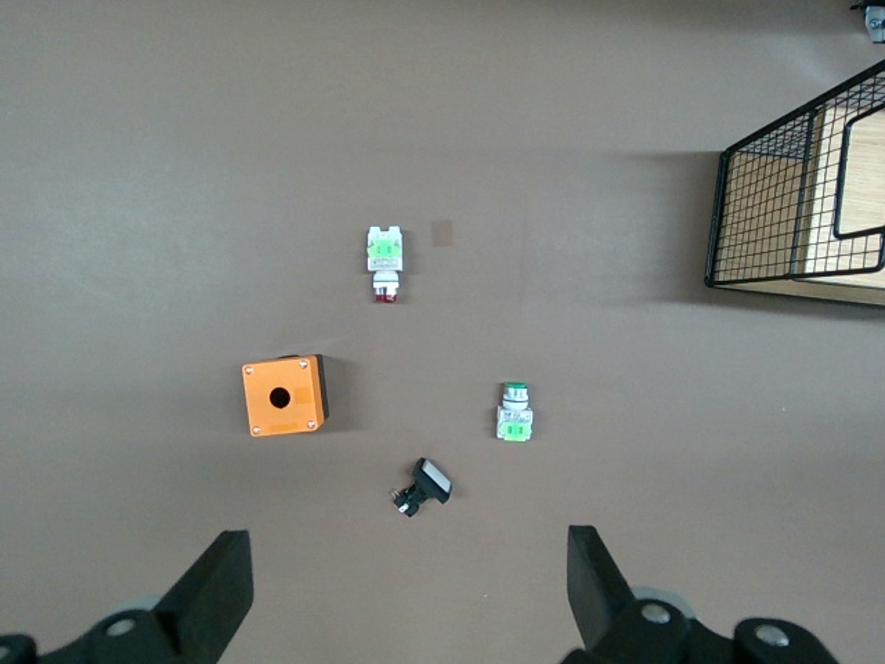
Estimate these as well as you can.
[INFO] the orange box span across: 80 millimetres
